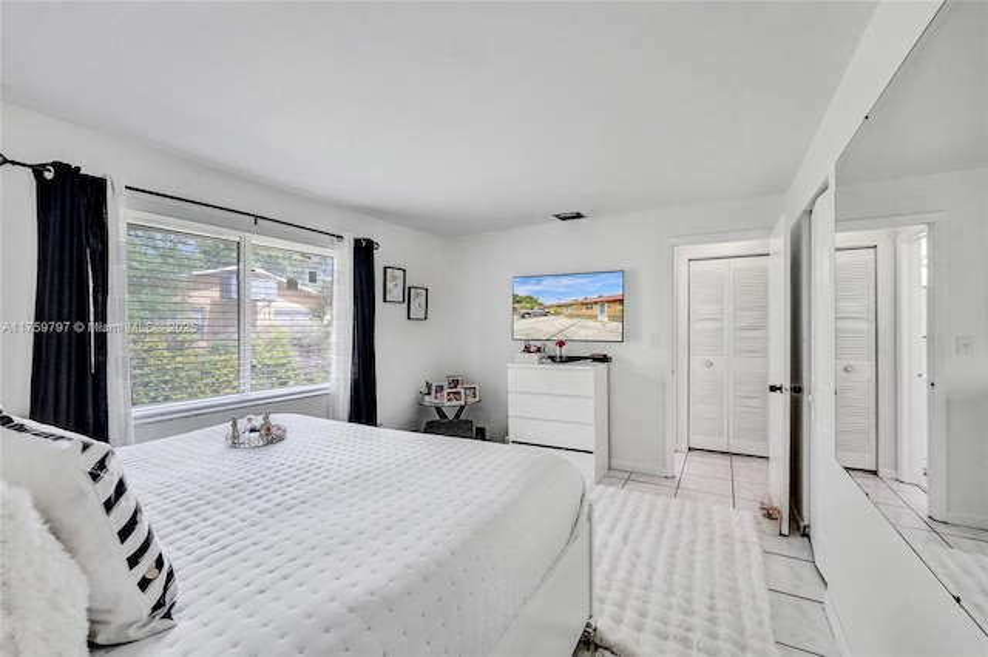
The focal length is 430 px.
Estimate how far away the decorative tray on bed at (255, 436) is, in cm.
207.2
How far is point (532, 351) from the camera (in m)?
4.20
